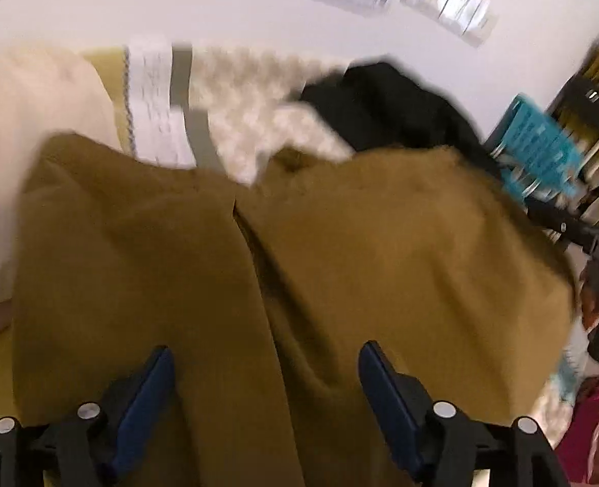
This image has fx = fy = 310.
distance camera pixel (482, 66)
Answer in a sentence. From the viewpoint of this photo, pixel (482, 66) is 20.3 in away.
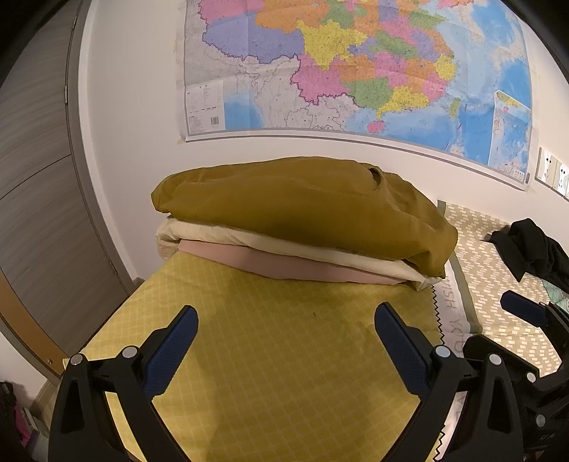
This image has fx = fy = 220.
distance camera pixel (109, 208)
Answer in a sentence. From the viewpoint of this photo, pixel (109, 208) is 38.4 in away.
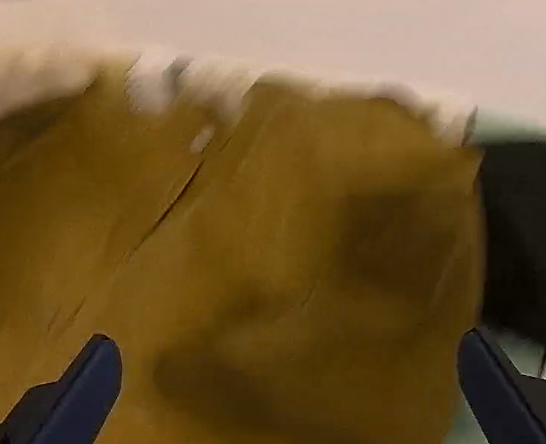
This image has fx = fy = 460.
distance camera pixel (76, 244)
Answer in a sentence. From the viewpoint of this photo, pixel (76, 244) is 11.9 in away.
